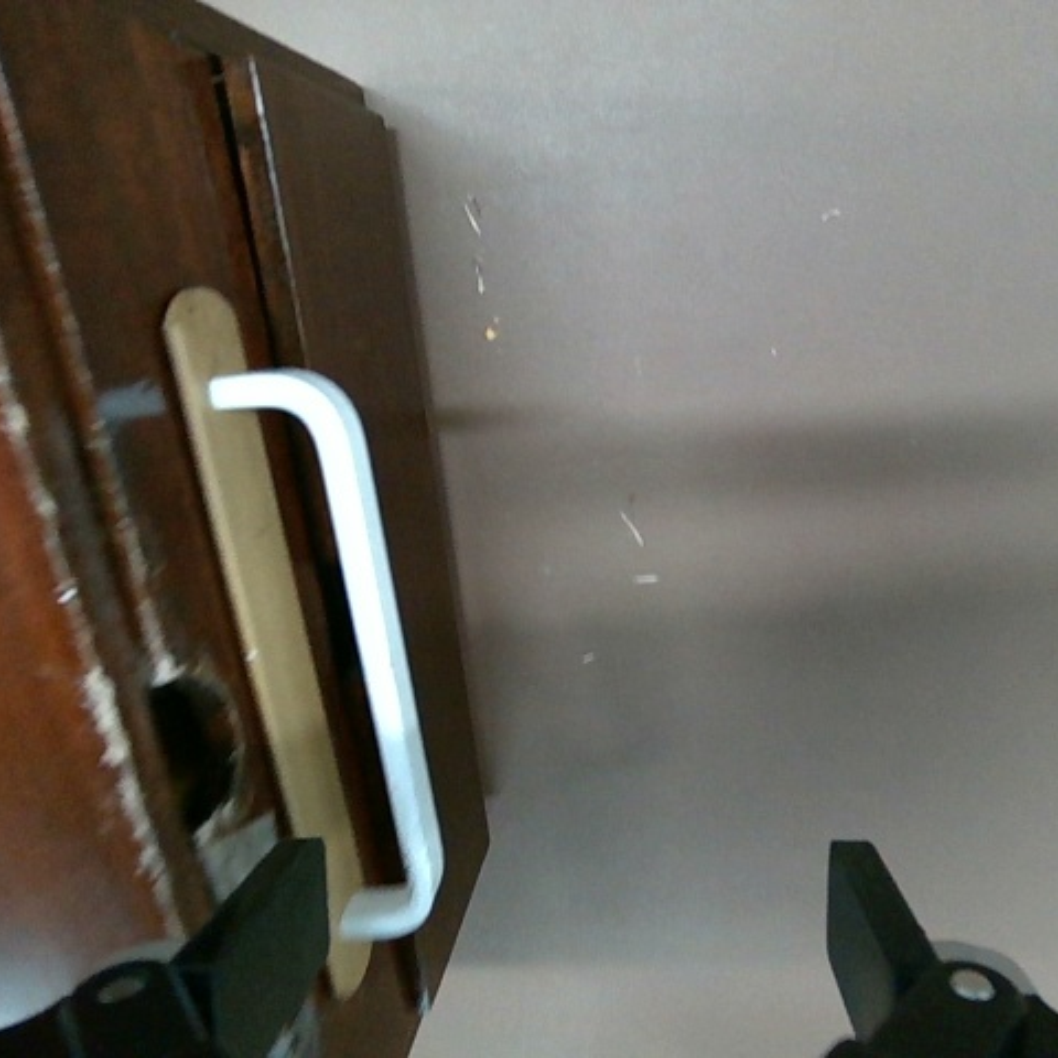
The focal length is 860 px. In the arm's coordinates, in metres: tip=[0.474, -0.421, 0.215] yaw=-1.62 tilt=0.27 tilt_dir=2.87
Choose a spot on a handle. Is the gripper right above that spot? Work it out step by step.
Handle: at (373, 640)
Going straight down, the gripper lands at: (638, 506)
Error right in the picture ~ -0.062 m
Error up in the picture ~ 0.013 m, ignoring height (the point only appears below the landing spot because of the viewpoint)
Picture right, in the arm's axes = (cos(yaw), sin(yaw)) = (cos(-1.62), sin(-1.62)) = (-0.049, -0.999)
Picture up, in the arm's axes = (-sin(yaw), cos(yaw)) = (0.999, -0.049)
Move = error right * picture right + error up * picture up = -0.062 * (-0.049, -0.999) + 0.013 * (0.999, -0.049) = (0.016, 0.061) m
Goal = tip + move = (0.474, -0.421) + (0.016, 0.061) = (0.490, -0.360) m
Distance to move = sqrt(0.016**2 + 0.061**2) = 0.063 m
Lined up (within 0.02 m)? 0.063 >= 0.02, so no
